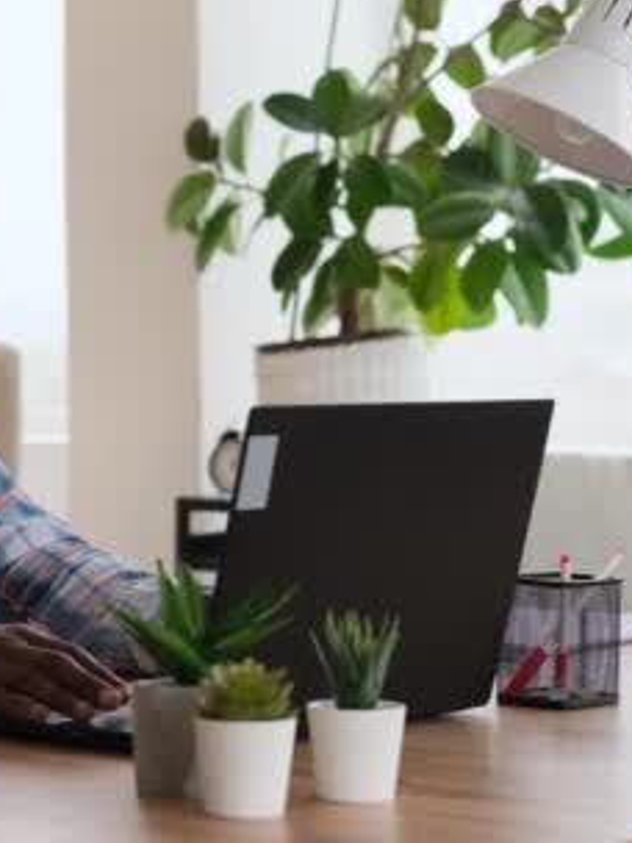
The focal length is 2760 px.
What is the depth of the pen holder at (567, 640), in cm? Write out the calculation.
Opposite edges: (557, 571), (557, 708)
Real span ≈ 10.6 cm
Span in pixels = 708 - 571 = 137 px
Depth = focal length · real span / span in pixels = 2760 · 10.6 / 137 = 213.5 cm
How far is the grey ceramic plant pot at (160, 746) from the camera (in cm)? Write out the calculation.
Opposite edges: (165, 678), (160, 800)
Real span ≈ 7.3 cm
Span in pixels = √((165 - 160)² + (800 - 678)²) = 122 px
Depth = focal length · real span / span in pixels = 2760 · 7.3 / 122 = 165.1 cm
